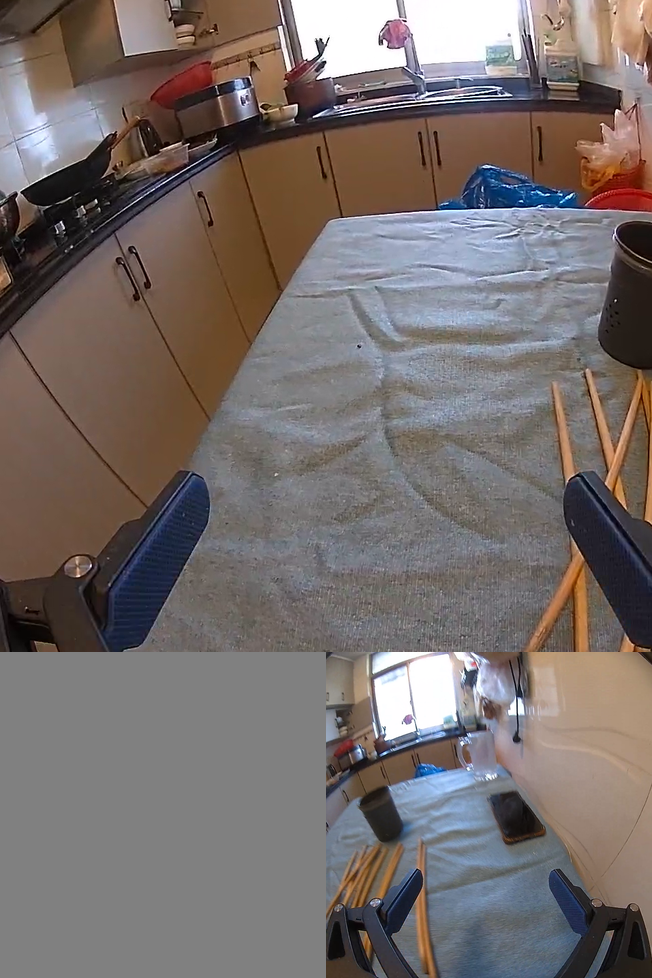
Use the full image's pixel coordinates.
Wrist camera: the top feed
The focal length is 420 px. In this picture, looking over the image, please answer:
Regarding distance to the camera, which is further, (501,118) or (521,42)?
(521,42)

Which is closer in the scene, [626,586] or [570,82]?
[626,586]

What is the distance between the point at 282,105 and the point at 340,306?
5.501ft

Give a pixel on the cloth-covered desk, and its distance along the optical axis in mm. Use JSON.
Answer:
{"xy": [391, 445], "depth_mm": 280}

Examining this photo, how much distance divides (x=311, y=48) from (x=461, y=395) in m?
2.040

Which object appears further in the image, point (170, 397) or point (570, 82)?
point (570, 82)

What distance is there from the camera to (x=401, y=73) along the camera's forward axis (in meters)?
1.721

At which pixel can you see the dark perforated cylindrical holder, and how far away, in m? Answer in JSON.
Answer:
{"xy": [649, 295], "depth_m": 0.237}

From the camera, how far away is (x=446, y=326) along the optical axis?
14.58 inches

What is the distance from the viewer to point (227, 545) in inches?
9.43

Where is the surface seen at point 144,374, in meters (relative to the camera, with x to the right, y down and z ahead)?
(-0.488, 0.122, 1.039)

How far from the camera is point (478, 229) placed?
52.9 cm

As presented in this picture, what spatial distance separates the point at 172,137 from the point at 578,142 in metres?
1.696

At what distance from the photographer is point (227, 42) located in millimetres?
1713

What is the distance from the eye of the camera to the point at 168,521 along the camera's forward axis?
0.292 ft

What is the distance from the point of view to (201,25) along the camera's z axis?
1.653 metres

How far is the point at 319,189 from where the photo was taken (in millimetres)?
1553

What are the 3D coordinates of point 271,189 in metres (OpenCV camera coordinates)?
(-0.226, -0.538, 1.597)

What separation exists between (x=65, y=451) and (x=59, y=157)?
1118mm
